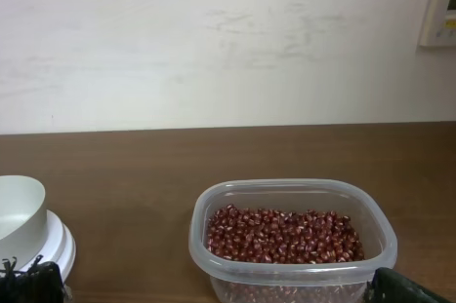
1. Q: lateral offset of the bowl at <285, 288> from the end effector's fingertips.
4.8 centimeters to the right
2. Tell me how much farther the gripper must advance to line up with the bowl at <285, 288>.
10.1 centimeters
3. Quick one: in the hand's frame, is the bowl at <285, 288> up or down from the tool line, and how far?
10.7 centimeters down
